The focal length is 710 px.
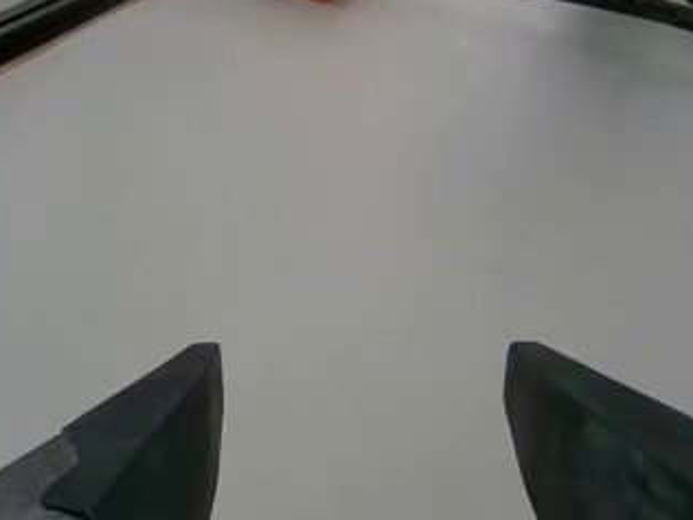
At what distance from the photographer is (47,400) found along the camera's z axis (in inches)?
10.19

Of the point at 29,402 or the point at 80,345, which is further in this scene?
the point at 80,345

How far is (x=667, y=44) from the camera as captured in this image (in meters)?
0.681

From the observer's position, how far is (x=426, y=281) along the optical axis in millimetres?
352

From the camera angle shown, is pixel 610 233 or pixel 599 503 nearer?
pixel 599 503

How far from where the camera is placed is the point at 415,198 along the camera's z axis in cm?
40.7

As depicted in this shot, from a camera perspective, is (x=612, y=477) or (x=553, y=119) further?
(x=553, y=119)

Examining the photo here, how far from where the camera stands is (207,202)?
0.369 meters

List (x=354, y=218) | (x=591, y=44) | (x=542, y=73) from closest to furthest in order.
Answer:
(x=354, y=218)
(x=542, y=73)
(x=591, y=44)

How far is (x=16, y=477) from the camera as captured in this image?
0.210 ft

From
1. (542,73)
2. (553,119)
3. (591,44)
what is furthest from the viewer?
(591,44)

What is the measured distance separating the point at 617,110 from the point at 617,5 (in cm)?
21.4

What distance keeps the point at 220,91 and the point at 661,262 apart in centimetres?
28.6

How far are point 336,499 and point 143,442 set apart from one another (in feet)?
0.632

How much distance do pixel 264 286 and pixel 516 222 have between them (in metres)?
0.158

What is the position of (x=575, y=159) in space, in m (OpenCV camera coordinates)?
(0.149, -0.066, 0.476)

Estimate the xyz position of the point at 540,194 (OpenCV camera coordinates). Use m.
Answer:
(0.115, -0.040, 0.435)

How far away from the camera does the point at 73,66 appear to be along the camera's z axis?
456 mm

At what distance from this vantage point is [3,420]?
0.815ft

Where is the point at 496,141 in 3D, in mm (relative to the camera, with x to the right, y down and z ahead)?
(97, -78, 473)

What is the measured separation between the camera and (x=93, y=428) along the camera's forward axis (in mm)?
75

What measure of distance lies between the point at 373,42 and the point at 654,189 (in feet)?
0.787

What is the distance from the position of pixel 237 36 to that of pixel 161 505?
0.505m
